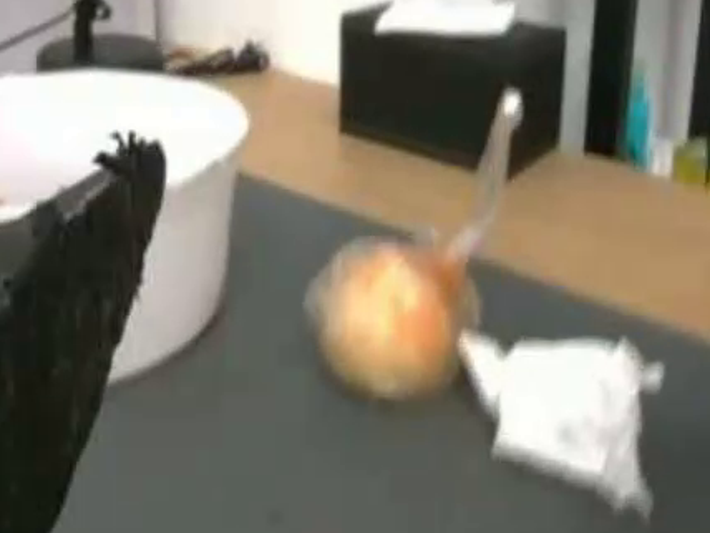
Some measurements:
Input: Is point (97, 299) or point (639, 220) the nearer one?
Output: point (97, 299)
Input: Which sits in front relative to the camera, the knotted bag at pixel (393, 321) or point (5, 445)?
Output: point (5, 445)
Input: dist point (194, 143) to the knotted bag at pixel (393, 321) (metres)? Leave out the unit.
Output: 0.213
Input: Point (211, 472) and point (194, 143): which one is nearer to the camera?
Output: point (211, 472)
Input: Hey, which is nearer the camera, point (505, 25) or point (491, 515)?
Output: point (491, 515)
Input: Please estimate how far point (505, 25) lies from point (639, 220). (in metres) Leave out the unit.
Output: 0.187
